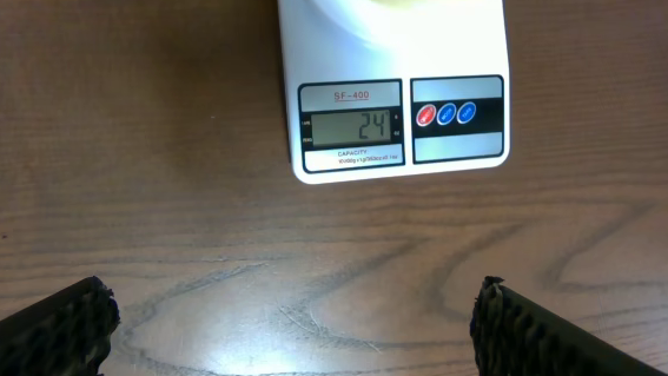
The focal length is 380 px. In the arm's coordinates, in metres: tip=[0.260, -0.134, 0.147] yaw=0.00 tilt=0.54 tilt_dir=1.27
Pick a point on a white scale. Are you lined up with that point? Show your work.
White scale: pixel (398, 80)
Spot straight below the gripper: (254, 237)
Offset right in the picture: about 0.088 m
Offset up in the picture: about 0.101 m
Picture right, in the arm's axes = (cos(yaw), sin(yaw)) = (cos(0.00), sin(0.00)) = (1.000, 0.000)
Picture up, in the arm's axes = (-sin(yaw), cos(yaw)) = (0.000, 1.000)
Move = offset right * picture right + offset up * picture up = 0.088 * (1.000, 0.000) + 0.101 * (0.000, 1.000) = (0.088, 0.101) m
Target = tip + move = (0.260, -0.134) + (0.088, 0.101) = (0.348, -0.033) m
Distance to move = sqrt(0.088^2 + 0.101^2) = 0.134 m
Lined up (within 0.02 m)? 0.134 >= 0.02, so no
